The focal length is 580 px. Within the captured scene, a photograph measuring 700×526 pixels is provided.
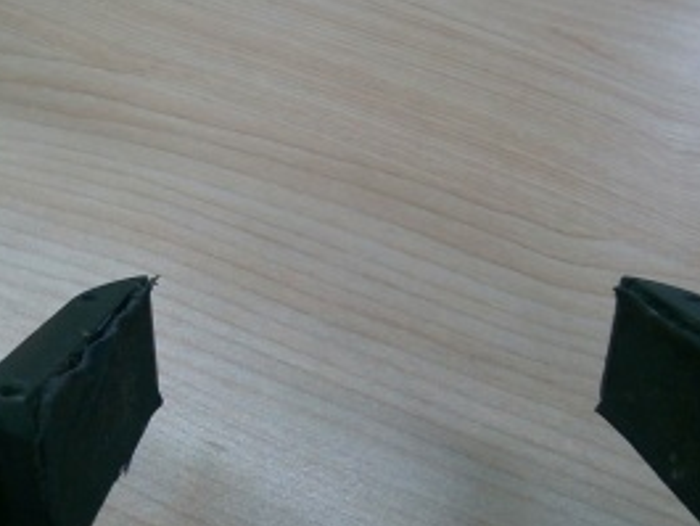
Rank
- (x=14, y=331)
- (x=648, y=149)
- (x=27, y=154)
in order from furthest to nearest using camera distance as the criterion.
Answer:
(x=648, y=149) → (x=27, y=154) → (x=14, y=331)

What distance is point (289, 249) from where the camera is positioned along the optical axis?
15.7cm

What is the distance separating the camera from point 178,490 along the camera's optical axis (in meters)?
0.120

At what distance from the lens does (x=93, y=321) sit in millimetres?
79

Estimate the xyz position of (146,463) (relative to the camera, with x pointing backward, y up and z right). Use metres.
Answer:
(-0.123, -0.044, -0.044)

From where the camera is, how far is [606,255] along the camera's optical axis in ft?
0.540

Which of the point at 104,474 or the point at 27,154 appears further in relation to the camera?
the point at 27,154

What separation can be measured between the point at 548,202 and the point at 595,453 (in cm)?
7.5

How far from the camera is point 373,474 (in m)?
0.126

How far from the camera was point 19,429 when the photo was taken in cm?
6.1

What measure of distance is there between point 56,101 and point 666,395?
0.612 feet

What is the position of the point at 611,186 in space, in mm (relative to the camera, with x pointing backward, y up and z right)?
(-180, 24, 80)

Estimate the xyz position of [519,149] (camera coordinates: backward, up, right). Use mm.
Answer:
(-186, 36, 54)

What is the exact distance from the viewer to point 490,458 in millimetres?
130

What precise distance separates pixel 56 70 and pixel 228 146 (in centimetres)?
7.0

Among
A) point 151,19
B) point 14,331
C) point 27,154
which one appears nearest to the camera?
point 14,331

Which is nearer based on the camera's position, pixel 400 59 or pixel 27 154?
pixel 27 154

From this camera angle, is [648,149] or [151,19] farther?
[151,19]

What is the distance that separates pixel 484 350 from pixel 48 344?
0.103 meters

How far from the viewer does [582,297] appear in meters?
0.156

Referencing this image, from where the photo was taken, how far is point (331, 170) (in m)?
0.174

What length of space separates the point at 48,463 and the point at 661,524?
0.123m
